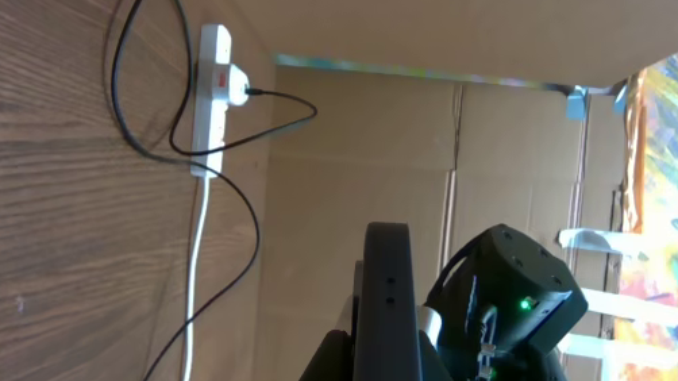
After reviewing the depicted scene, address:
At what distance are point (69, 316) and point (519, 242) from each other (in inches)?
14.12

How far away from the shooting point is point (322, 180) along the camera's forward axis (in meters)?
1.065

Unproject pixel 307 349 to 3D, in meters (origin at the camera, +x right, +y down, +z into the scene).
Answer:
(-0.076, 0.386, 1.064)

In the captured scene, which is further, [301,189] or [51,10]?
[301,189]

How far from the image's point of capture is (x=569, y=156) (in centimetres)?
103.1

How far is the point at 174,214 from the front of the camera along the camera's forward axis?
559 millimetres

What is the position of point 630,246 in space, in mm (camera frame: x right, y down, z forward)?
(708, 136, 1018)

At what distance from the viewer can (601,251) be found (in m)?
1.023

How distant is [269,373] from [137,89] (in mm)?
822

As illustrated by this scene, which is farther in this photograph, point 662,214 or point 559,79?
point 662,214

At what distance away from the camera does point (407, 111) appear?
1.056m

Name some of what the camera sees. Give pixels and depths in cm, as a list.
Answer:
- socket (212,79): 59.1 cm

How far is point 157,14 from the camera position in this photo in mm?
479

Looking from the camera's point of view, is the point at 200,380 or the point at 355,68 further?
the point at 355,68

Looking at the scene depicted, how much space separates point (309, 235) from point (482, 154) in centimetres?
46.1

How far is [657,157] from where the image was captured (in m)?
1.019

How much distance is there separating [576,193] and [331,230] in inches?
23.61

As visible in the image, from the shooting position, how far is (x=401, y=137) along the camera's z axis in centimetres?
105.6
